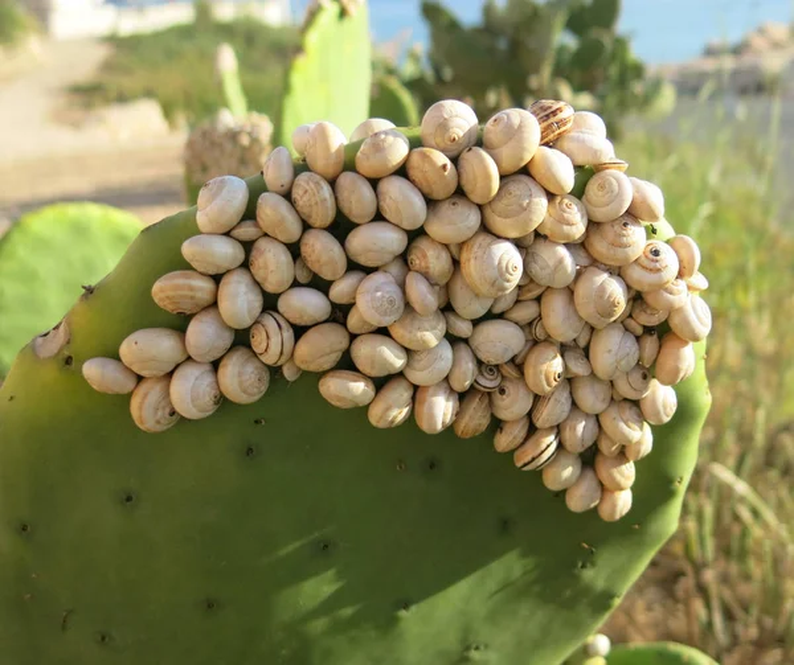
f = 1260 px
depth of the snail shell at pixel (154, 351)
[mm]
326
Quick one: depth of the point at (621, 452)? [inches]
14.6
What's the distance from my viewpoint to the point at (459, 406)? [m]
0.354
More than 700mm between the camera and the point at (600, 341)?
nope
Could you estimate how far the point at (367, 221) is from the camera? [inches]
12.9
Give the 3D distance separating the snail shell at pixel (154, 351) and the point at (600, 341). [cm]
12.0
